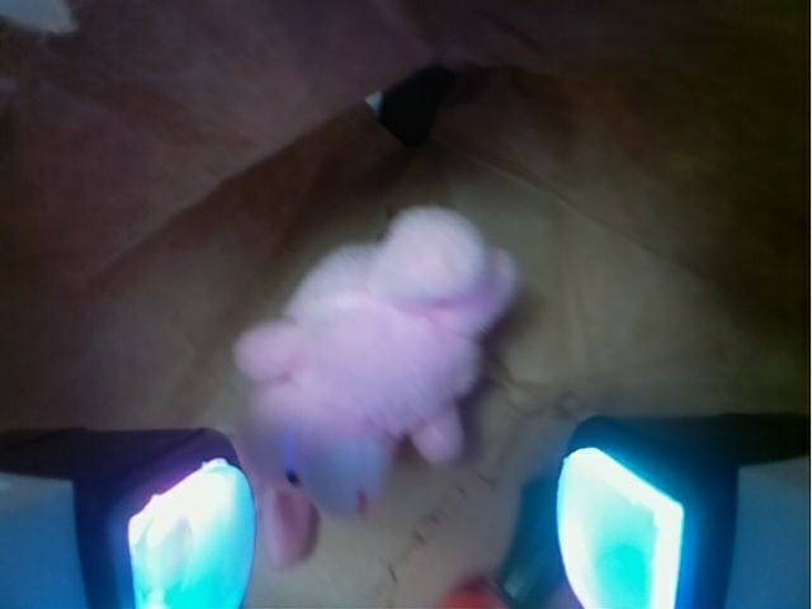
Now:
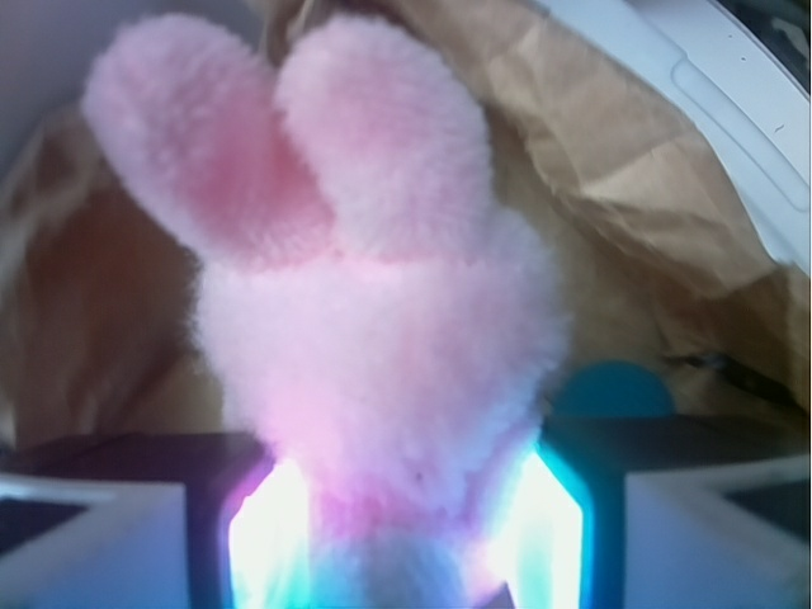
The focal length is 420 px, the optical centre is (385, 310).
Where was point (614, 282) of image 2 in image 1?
[768, 328]
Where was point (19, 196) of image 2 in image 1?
out of view
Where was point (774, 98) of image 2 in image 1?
out of view
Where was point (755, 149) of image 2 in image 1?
out of view
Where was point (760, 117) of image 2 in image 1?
out of view
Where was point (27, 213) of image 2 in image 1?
out of view
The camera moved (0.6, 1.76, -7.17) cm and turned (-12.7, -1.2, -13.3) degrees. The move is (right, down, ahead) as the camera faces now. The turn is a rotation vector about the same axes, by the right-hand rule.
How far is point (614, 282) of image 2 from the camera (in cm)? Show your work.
In image 1: (768, 328)
Lens distortion: too large to triangulate
Depth by eye ≈ 17.2 cm
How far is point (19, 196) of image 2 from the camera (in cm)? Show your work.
In image 1: out of view, so can't triangulate
Depth by eye ≈ 11.3 cm
